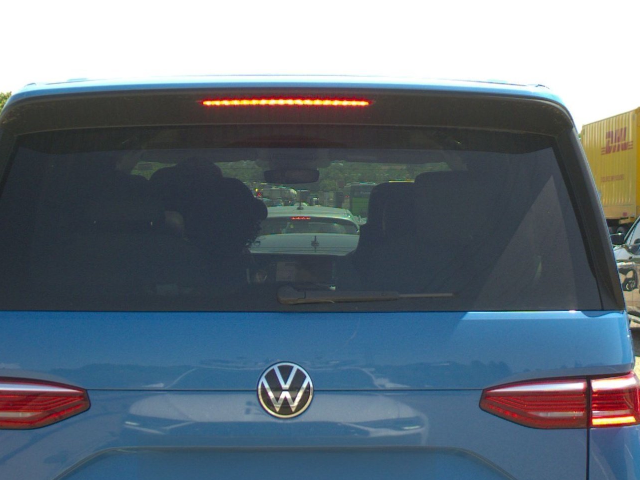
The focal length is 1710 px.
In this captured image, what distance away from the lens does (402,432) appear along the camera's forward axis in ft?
13.2

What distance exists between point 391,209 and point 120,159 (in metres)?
0.67

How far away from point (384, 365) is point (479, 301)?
28 cm

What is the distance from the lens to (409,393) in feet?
13.2

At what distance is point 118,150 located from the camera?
4.07 meters

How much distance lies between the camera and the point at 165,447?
4003 mm

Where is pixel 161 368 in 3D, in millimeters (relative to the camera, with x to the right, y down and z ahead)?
(-373, 301, 4035)

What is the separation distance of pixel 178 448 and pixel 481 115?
105 cm

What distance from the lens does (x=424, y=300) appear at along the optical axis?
13.4 feet

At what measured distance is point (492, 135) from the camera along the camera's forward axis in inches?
160

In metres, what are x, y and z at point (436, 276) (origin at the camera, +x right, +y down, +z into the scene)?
(0.29, 0.09, 4.22)

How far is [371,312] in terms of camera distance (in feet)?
13.3

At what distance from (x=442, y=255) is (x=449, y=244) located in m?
0.07

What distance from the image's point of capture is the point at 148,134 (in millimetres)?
4135

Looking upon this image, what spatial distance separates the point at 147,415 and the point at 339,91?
3.31 ft

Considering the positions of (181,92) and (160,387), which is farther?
(181,92)

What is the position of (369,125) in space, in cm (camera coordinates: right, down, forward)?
(12, -28, 414)

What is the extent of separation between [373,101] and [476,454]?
2.86 feet

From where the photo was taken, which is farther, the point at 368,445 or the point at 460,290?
the point at 460,290

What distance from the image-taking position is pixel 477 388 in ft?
13.2
